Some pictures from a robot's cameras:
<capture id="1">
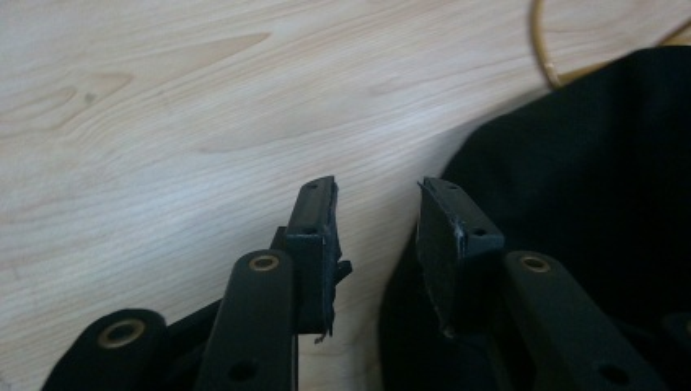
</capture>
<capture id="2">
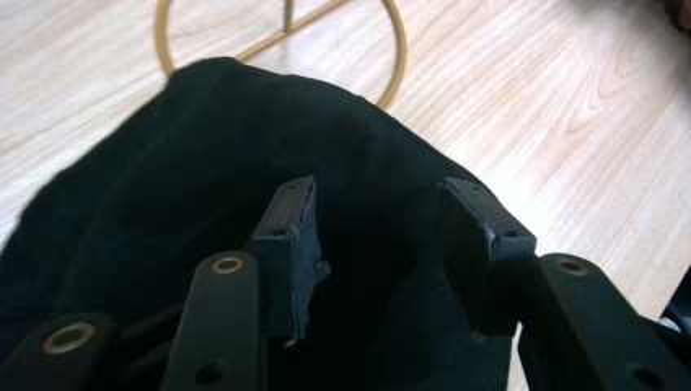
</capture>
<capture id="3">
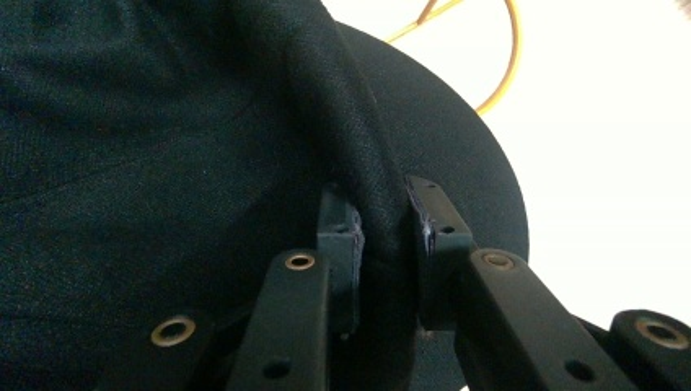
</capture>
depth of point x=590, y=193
Estimated at 27.0 centimetres.
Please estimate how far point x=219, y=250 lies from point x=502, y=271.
About 8.5 centimetres apart.
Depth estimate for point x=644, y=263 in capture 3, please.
Approximately 27.1 centimetres.
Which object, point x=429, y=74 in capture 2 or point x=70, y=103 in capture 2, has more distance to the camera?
point x=429, y=74 in capture 2
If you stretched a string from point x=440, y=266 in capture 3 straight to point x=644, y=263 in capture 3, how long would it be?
Around 28.6 centimetres.
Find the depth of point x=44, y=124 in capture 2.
Maybe 19.5 centimetres.
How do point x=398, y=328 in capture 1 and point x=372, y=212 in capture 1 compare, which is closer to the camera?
Pretty sure it's point x=398, y=328 in capture 1.
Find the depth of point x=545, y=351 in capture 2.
Around 6.4 centimetres.
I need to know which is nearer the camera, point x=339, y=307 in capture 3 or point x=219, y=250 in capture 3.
Going with point x=339, y=307 in capture 3.
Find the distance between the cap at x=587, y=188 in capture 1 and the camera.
About 17.3 centimetres from the camera.
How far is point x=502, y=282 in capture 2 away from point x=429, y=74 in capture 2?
It's about 20.2 centimetres.
